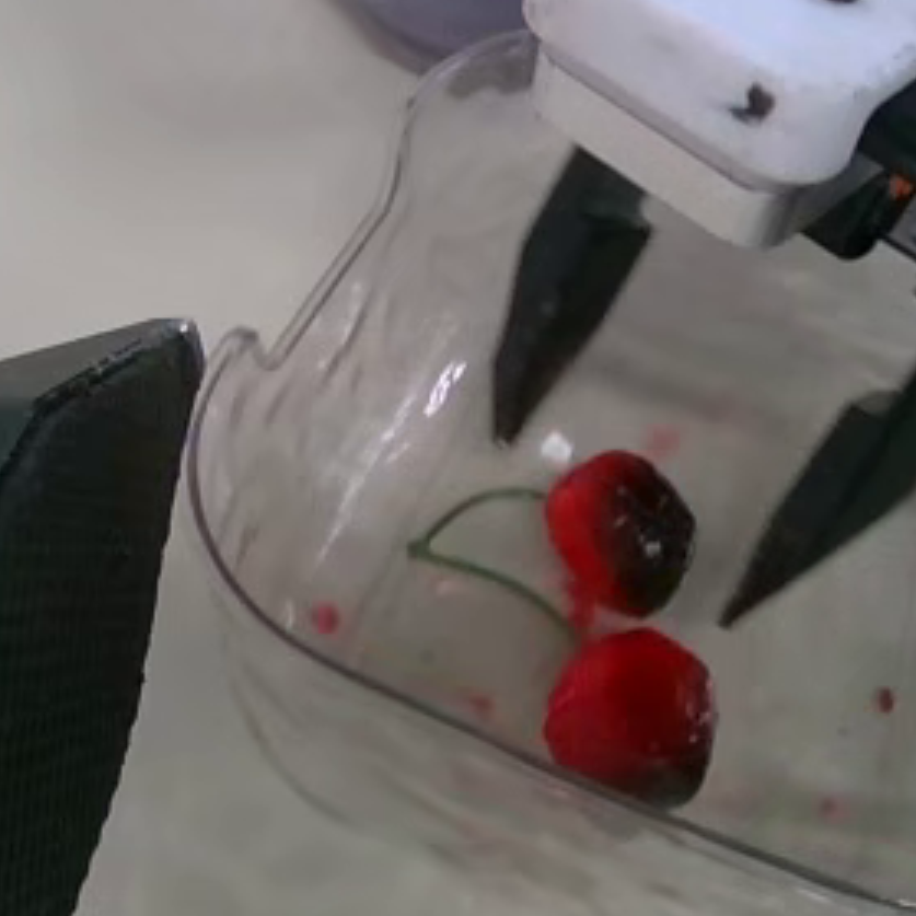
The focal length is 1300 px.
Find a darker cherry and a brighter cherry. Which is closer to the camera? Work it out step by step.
Darker cherry: pixel (625, 530), depth: about 24.2 cm
Brighter cherry: pixel (632, 707), depth: about 21.5 cm
Depths: 21.5 < 24.2
Closer to the camera: brighter cherry
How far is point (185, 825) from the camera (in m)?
0.219
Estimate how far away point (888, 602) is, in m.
0.267
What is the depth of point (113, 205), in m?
0.315
